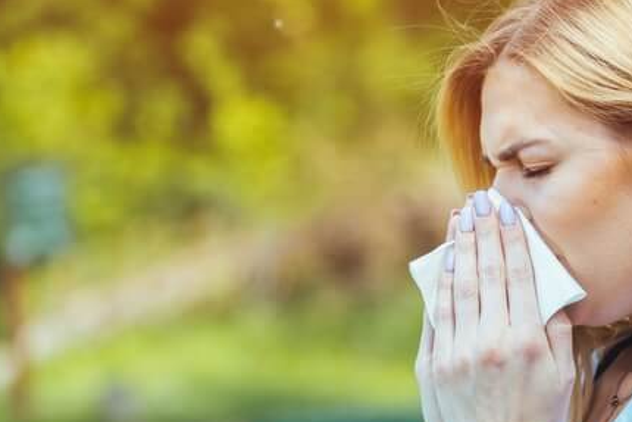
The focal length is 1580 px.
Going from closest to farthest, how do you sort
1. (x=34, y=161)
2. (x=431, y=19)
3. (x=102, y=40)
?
(x=102, y=40) < (x=431, y=19) < (x=34, y=161)

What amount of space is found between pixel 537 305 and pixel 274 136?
689cm

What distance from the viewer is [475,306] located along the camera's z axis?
62.9 inches

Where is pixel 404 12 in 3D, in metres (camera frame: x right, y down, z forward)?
(0.42, -0.94, 7.53)

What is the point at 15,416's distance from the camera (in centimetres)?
1367

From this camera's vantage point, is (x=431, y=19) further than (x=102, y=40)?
Yes

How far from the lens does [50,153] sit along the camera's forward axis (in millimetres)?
14210

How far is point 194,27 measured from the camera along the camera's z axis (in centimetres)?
621

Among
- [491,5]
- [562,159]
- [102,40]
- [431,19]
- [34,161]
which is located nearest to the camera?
[562,159]

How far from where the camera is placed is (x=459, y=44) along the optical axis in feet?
6.42

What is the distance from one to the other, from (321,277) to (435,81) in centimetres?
1398

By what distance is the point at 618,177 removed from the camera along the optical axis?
5.32 ft

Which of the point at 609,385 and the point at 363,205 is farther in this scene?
the point at 363,205

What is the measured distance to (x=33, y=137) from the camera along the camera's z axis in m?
13.6

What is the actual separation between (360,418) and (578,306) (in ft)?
40.8

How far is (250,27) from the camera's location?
636 cm

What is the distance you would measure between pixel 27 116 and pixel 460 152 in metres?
10.8

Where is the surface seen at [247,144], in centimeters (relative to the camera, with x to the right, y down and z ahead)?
(-34, -33, 789)

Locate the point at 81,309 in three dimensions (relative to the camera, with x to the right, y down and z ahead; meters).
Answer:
(-2.29, 0.97, 15.57)

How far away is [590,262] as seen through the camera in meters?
1.63

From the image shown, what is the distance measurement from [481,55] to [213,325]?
46.2 feet

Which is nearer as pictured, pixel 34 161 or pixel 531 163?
pixel 531 163

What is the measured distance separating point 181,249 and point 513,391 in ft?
48.9
